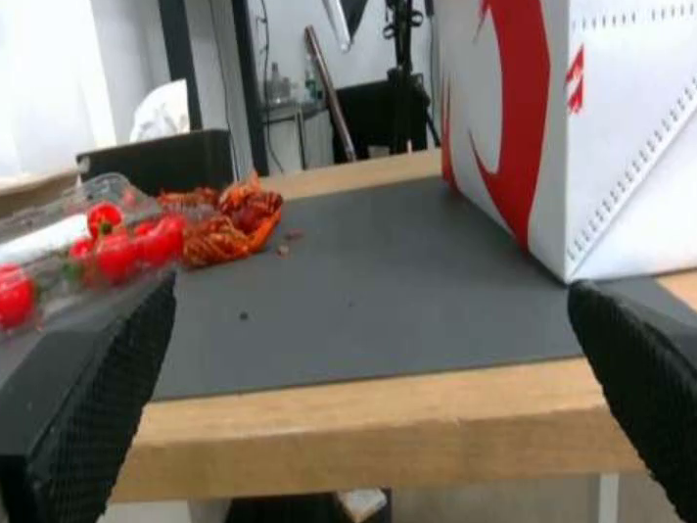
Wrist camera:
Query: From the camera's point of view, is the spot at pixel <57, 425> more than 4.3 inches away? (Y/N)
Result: N
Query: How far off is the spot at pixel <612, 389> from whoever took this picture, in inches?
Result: about 4.2 inches
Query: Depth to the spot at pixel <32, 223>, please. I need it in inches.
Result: about 18.7 inches
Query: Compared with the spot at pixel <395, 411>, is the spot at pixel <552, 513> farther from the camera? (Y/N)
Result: Y
